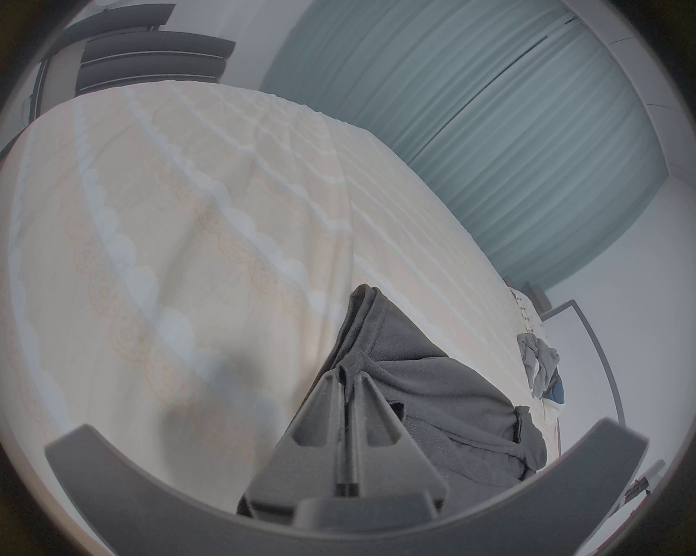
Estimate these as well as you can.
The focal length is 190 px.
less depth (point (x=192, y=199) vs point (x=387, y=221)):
Point (x=192, y=199).
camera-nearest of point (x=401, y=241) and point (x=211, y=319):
Point (x=211, y=319).
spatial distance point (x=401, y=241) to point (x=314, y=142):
23 centimeters.
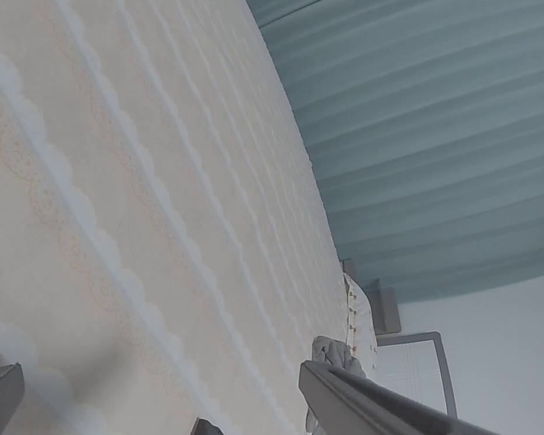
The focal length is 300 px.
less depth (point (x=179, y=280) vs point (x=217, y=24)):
Point (x=179, y=280).
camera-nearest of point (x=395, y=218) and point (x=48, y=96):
Point (x=48, y=96).
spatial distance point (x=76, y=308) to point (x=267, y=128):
57 centimeters.
